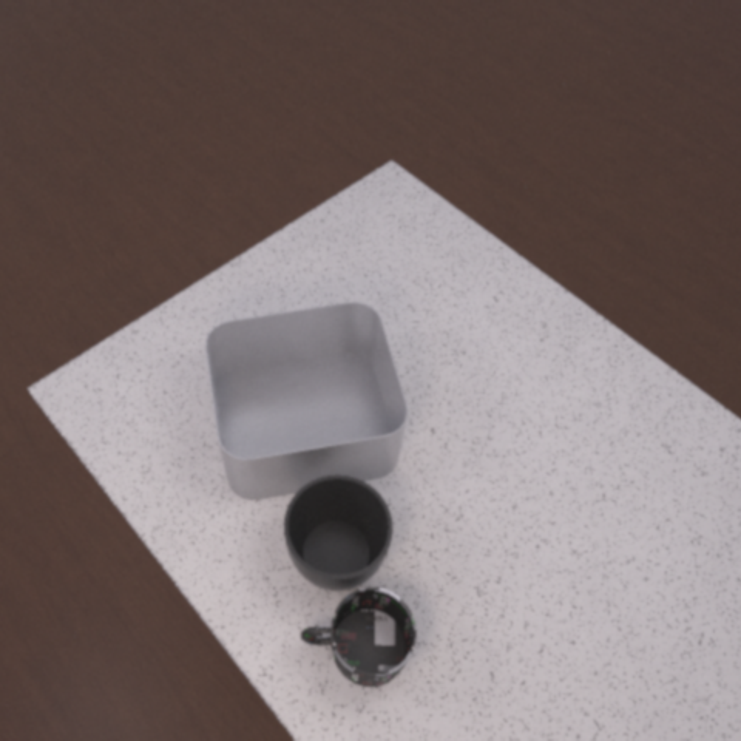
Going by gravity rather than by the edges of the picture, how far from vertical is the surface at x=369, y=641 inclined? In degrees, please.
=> 90 degrees
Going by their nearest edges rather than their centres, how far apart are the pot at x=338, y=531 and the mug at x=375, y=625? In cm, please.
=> 1.0 cm
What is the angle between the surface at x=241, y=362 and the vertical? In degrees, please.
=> 2 degrees
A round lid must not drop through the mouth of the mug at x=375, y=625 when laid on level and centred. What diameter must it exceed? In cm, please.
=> 8.8 cm
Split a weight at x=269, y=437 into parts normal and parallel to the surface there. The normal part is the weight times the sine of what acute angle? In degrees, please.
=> 90 degrees
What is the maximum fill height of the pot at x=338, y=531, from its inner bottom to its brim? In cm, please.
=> 9.3 cm
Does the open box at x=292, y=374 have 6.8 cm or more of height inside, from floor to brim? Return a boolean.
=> true
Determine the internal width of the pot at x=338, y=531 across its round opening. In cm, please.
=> 11.6 cm
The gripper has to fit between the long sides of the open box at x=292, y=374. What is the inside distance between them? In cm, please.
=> 20.2 cm
